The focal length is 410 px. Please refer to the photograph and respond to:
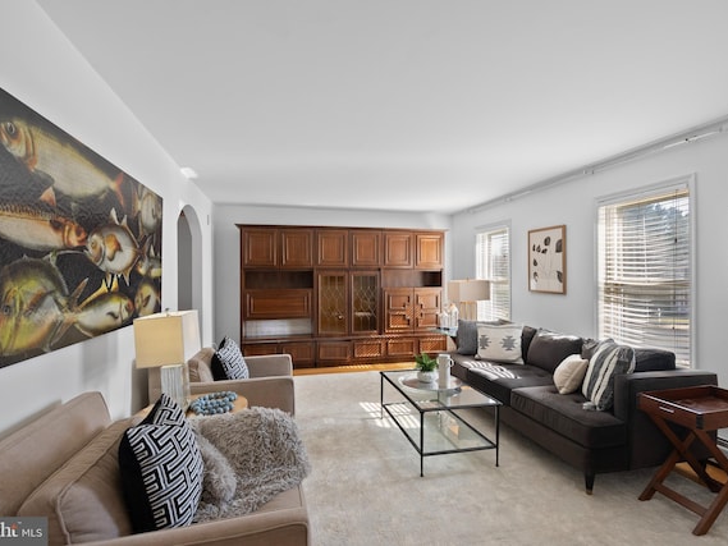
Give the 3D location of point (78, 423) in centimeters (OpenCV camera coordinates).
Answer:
(-117, 62, 169)

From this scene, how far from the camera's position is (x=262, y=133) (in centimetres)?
319

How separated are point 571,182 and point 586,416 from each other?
8.88ft

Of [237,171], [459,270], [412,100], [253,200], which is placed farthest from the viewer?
[459,270]

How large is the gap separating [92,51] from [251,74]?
75cm

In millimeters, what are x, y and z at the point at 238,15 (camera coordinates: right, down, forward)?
(-533, -1095, 1744)

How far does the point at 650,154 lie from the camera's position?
3.46 m

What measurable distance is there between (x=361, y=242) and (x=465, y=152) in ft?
9.76

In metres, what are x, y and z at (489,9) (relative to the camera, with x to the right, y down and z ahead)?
(0.52, -1.09, 1.68)

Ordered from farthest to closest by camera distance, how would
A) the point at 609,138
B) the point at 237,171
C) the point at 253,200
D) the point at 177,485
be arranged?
the point at 253,200
the point at 237,171
the point at 609,138
the point at 177,485

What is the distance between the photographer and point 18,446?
133 centimetres

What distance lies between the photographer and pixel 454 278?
7.30 metres

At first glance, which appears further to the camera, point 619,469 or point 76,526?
point 619,469

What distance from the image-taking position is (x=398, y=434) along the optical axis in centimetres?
357

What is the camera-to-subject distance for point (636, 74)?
7.29 ft

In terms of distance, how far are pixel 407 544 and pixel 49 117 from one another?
261cm

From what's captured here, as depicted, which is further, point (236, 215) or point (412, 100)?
point (236, 215)

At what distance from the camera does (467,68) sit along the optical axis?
2174 millimetres

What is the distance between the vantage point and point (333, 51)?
203cm

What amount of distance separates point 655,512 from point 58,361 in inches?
129

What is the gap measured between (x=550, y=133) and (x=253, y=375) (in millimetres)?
3361

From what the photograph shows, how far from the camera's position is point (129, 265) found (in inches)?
99.9

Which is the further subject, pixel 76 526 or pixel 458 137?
pixel 458 137
